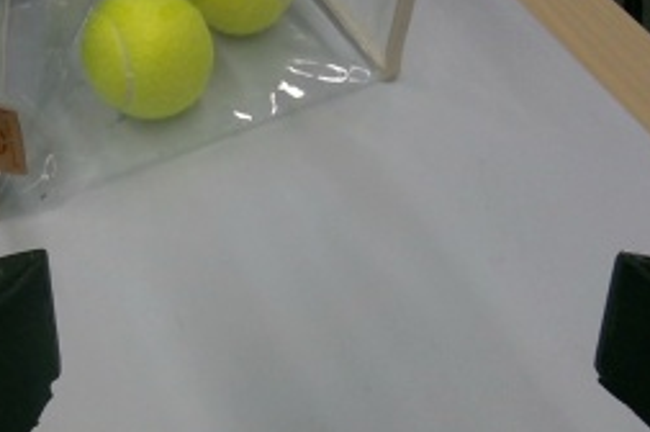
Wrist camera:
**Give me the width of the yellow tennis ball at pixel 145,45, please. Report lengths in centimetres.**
6.4 cm

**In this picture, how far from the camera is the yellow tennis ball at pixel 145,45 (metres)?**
0.271 m

